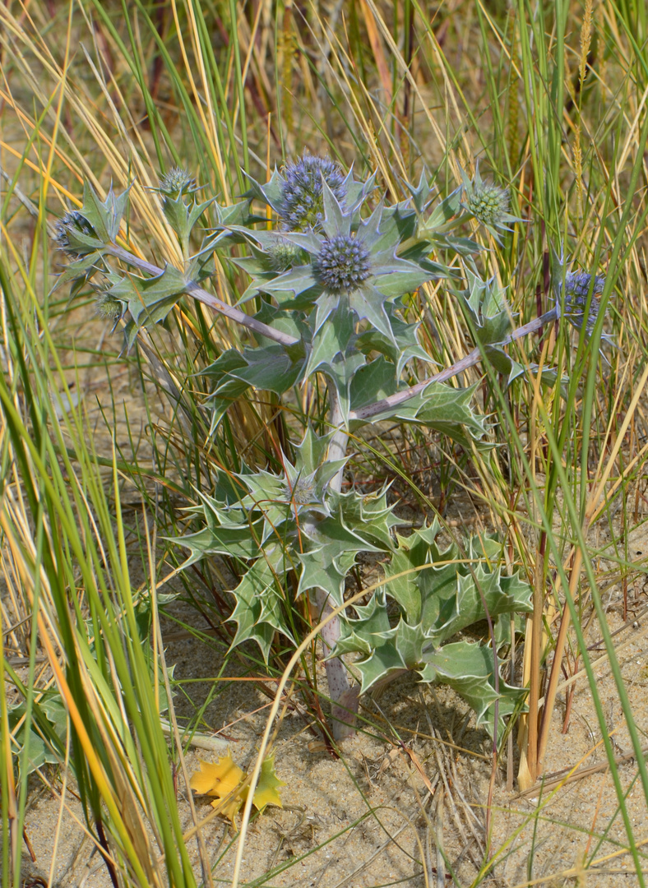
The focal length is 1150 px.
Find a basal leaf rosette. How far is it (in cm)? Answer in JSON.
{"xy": [439, 619], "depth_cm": 64.2}
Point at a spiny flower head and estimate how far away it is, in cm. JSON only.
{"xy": [349, 267], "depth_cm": 56.2}
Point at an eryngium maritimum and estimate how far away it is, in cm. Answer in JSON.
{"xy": [488, 203], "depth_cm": 60.9}
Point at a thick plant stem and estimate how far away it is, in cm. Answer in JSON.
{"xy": [323, 602], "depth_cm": 65.8}
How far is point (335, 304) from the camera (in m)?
0.569
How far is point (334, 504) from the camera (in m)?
0.614
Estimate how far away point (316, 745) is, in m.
0.669
